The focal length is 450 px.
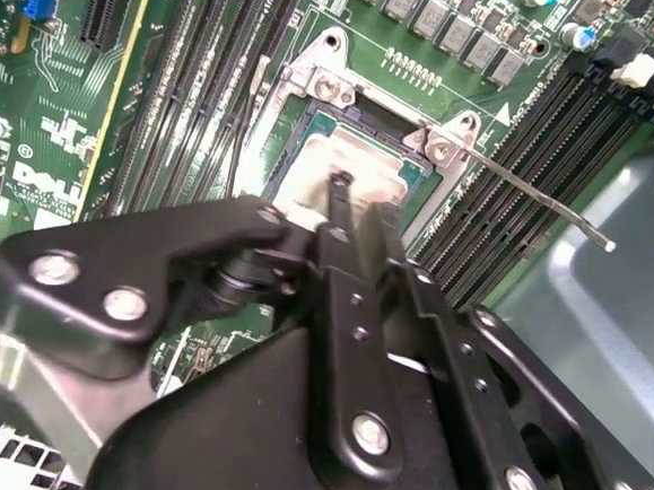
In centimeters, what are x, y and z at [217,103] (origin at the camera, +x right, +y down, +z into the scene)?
(-3.8, -4.9, 15.4)

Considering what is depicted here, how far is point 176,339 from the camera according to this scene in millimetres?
212

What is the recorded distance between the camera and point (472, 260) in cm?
18.8

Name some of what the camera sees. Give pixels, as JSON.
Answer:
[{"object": "locking lever", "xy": [538, 200]}]

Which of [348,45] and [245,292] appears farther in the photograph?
[348,45]

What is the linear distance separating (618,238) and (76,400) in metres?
0.18

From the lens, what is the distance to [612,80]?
0.14 metres

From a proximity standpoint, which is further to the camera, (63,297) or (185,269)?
(185,269)

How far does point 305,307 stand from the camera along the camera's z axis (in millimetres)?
103

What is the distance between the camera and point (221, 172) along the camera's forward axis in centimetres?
16.7

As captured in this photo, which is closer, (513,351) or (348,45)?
(513,351)

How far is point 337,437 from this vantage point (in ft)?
0.20

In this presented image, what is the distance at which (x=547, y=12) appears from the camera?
142 millimetres

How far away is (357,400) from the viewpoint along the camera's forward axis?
0.225 ft

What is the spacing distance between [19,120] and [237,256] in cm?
11.3

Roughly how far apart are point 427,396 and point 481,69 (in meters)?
0.11

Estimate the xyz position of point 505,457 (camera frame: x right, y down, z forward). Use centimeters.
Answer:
(2.9, 3.4, 7.3)

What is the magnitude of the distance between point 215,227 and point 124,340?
4.0 centimetres
